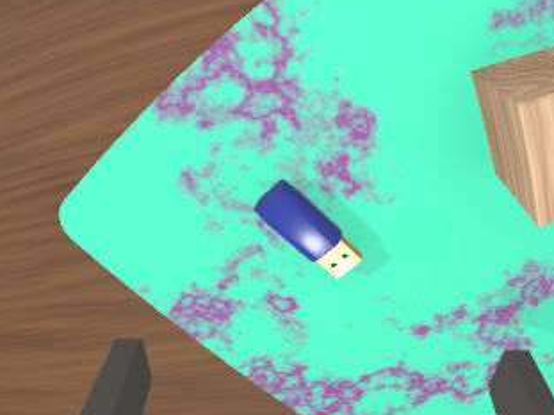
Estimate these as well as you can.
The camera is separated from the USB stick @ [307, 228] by 5.9 in.
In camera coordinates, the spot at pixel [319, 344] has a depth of 7.4 in.
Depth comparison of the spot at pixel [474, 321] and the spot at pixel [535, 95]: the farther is the spot at pixel [474, 321].
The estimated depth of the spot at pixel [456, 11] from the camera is 4.9 in.
